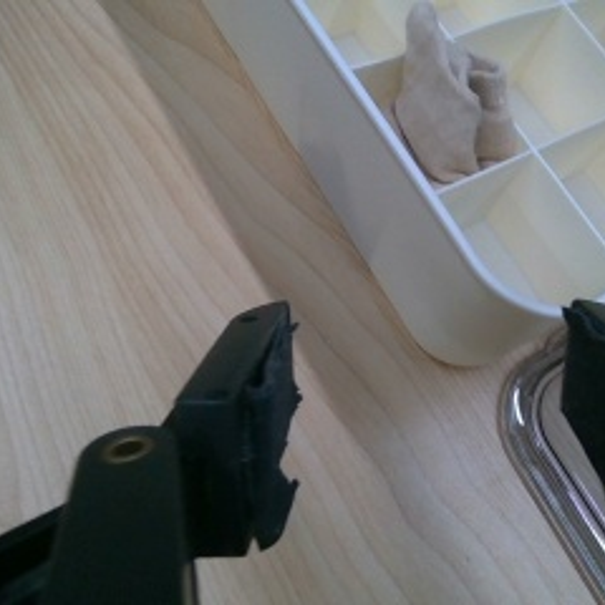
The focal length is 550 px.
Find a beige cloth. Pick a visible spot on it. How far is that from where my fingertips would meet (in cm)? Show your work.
Where the fingertips would meet: at (425, 334), depth ≈ 11.2 cm
Beige cloth: at (452, 107), depth ≈ 19.1 cm
Forward = object depth − fingertip depth = 19.1 − 11.2 = 7.9 cm
Right of the fingertips ≈ 1.6 cm
Down from the fingertips ≈ -7.5 cm
Distance = √(forward² + right² + down²) = √(7.9² + 1.6² + (-7.5)²) = 11.0 cm
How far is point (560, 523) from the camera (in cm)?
20.0
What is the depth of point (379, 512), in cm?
18.9
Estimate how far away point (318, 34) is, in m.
0.162
